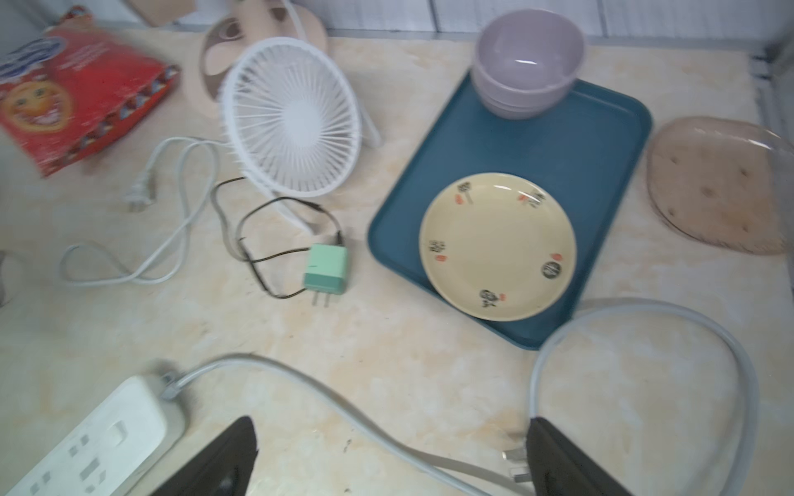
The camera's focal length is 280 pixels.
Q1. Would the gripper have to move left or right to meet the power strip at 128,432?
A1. left

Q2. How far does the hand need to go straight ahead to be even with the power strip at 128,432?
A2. approx. 96 mm

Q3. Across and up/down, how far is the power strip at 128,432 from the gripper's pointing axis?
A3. 245 mm to the left, 162 mm down

